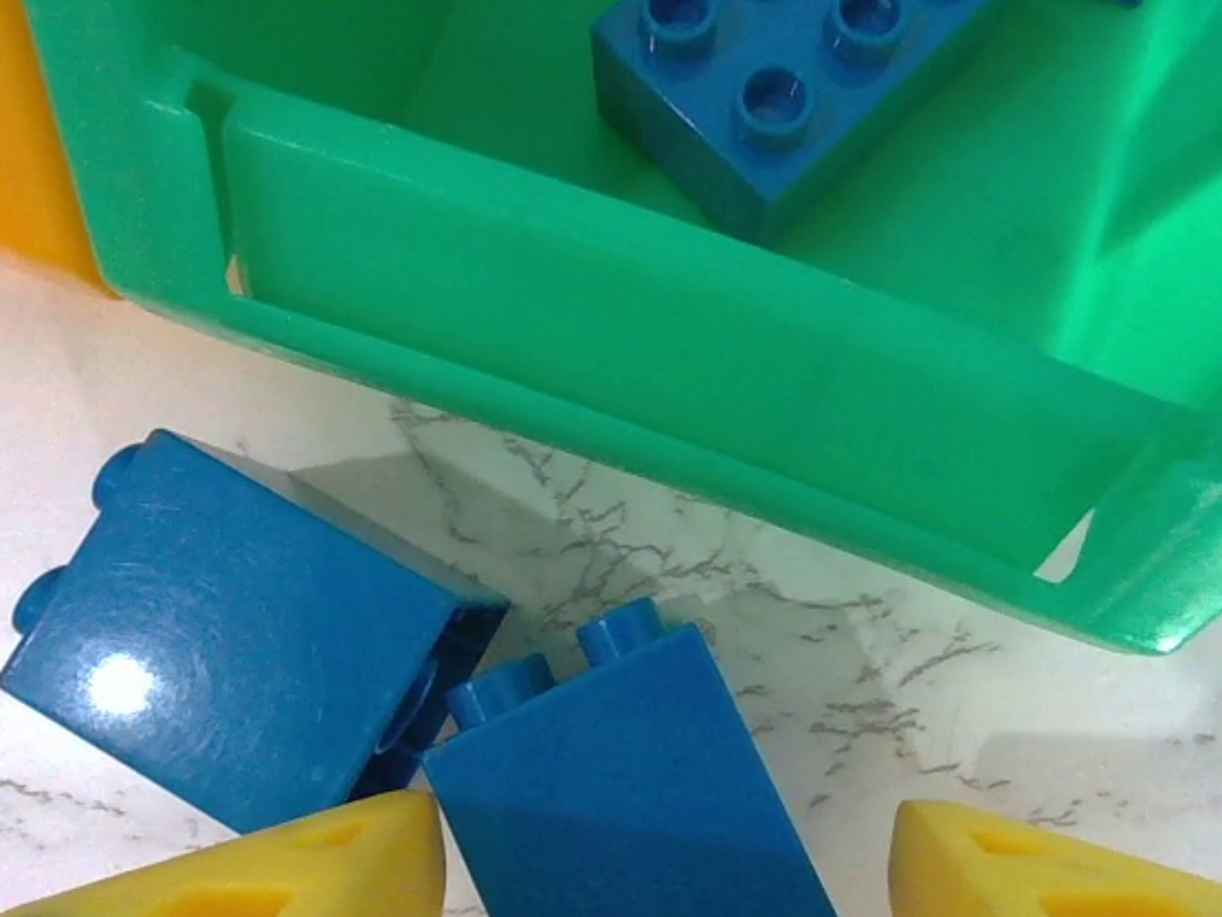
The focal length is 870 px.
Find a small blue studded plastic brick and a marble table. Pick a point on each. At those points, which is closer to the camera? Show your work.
Small blue studded plastic brick: at (601, 790), depth ≈ 8.6 cm
Marble table: at (1192, 744), depth ≈ 11.8 cm
Compare the depths: 8.6 < 11.8
Answer: small blue studded plastic brick
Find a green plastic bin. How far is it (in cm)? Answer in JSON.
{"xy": [686, 394], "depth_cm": 8.5}
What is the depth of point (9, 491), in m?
0.123
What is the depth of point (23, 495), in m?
0.123
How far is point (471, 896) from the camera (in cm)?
11.6
